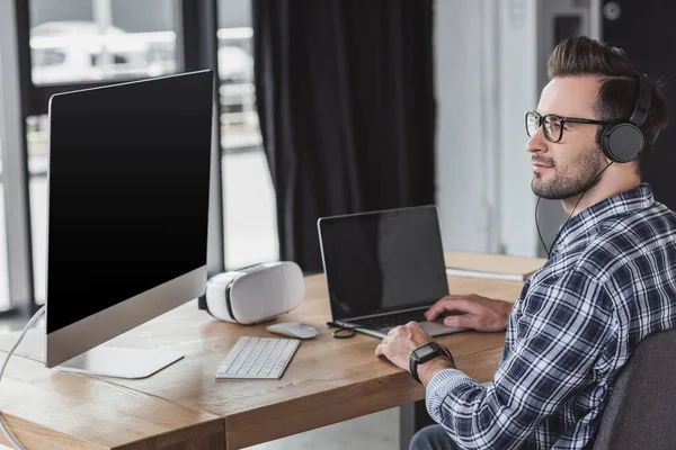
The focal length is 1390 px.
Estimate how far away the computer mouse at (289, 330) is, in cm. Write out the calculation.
Opposite edges: (267, 326), (317, 334)
Real size: about 11.1 cm
Size in the image = sqrt((317 - 267)^2 + (334 - 326)^2) = 51 px
Distance from the camera = focal length * real size / size in the image = 1390 * 11.1 / 51 = 302.5 cm
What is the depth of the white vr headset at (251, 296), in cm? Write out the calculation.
Opposite edges: (199, 306), (303, 280)
Real size: about 24.4 cm
Size in the image = sqrt((303 - 199)^2 + (306 - 280)^2) = 107 px
Distance from the camera = focal length * real size / size in the image = 1390 * 24.4 / 107 = 317.0 cm
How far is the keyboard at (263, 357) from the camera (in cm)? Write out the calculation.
Opposite edges: (215, 377), (300, 341)
Real size: about 18.8 cm
Size in the image = sqrt((300 - 215)^2 + (377 - 341)^2) = 92 px
Distance from the camera = focal length * real size / size in the image = 1390 * 18.8 / 92 = 284.0 cm
